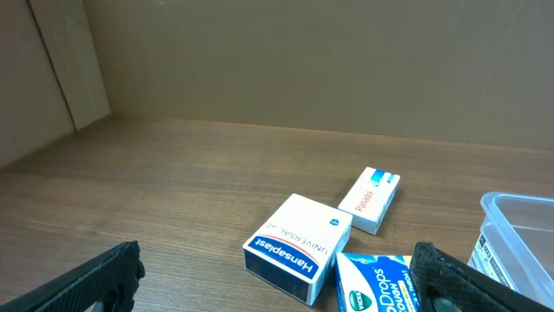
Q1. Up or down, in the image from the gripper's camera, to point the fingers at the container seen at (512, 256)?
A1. down

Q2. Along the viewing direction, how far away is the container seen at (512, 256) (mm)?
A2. 185 mm

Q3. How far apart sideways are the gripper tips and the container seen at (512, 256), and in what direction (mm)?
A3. right 157 mm

